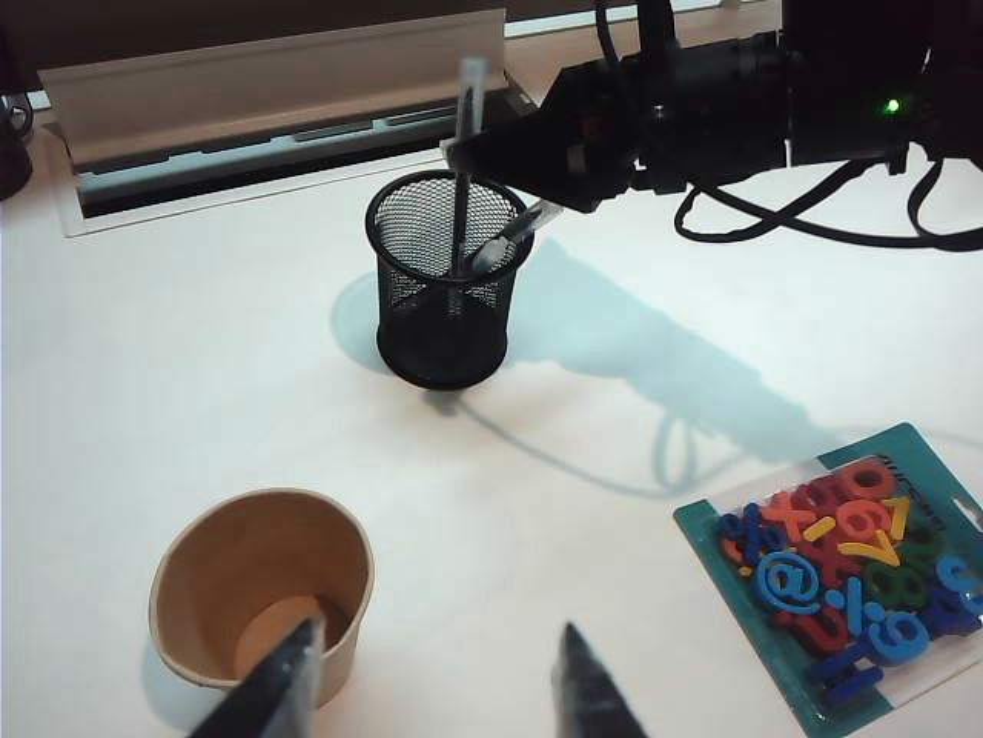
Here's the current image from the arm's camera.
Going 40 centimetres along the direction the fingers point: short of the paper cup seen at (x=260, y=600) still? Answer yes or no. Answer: no
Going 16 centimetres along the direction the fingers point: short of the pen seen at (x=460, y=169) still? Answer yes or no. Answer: yes
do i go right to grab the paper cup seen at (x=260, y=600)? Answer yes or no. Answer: no
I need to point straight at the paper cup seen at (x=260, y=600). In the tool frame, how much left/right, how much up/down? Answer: left: 10.4 centimetres, then down: 16.8 centimetres
